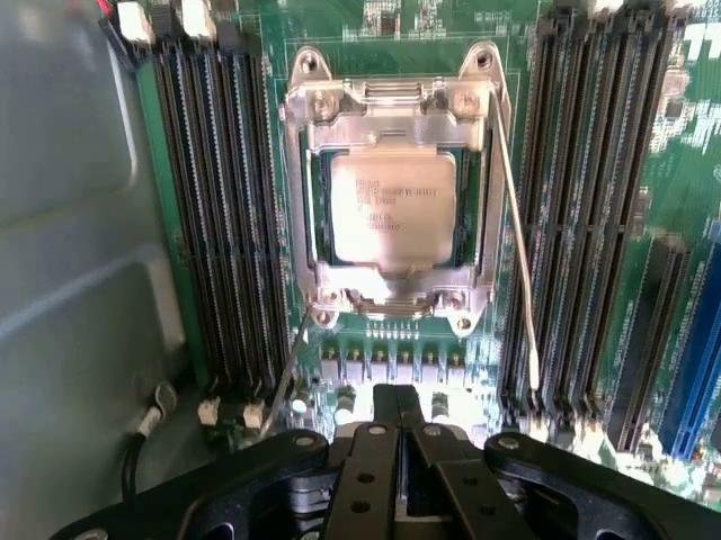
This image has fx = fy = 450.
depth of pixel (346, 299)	0.17 metres
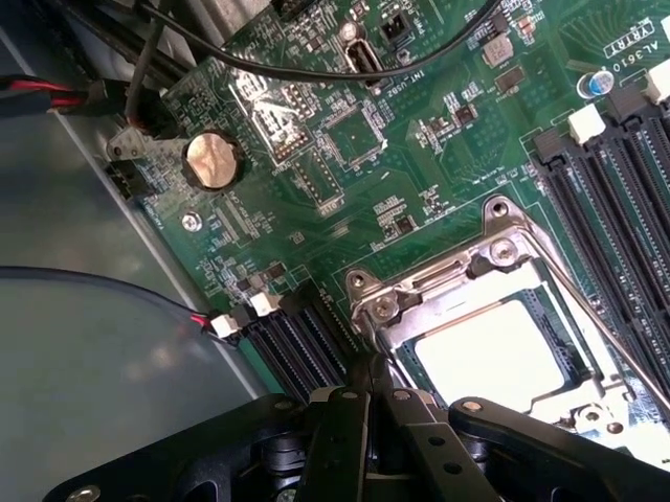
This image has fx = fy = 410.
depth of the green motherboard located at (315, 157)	0.15 metres
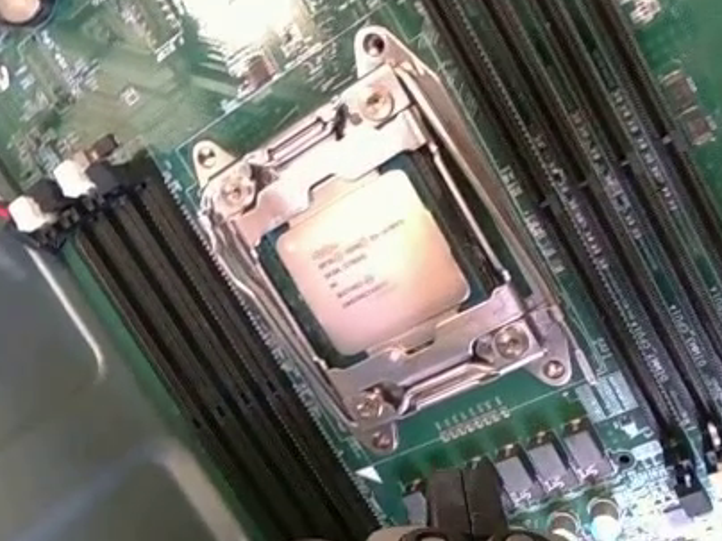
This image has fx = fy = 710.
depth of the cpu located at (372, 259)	0.18 metres
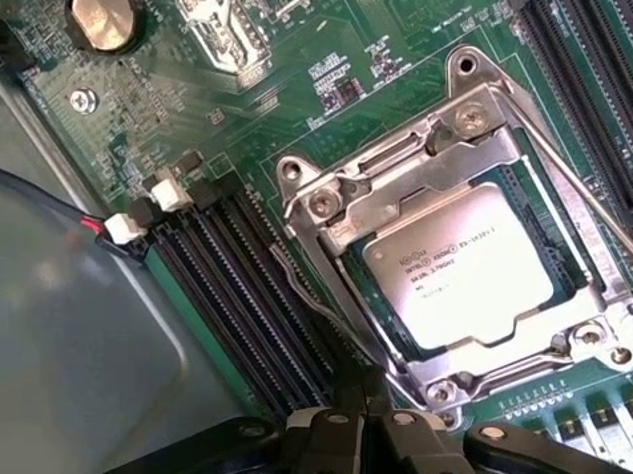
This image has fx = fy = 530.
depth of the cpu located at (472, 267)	0.15 metres
